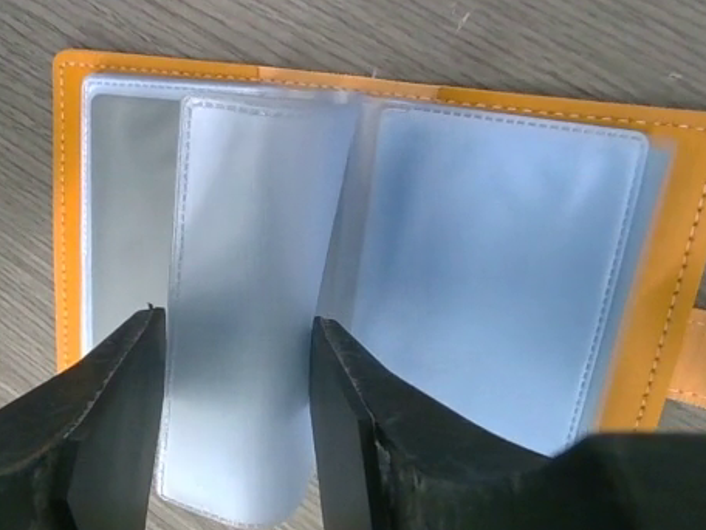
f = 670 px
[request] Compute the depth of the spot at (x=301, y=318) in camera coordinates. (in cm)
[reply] 13.9 cm
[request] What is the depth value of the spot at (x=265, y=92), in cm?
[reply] 13.5 cm
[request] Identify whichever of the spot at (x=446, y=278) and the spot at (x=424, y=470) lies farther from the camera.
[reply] The spot at (x=446, y=278)
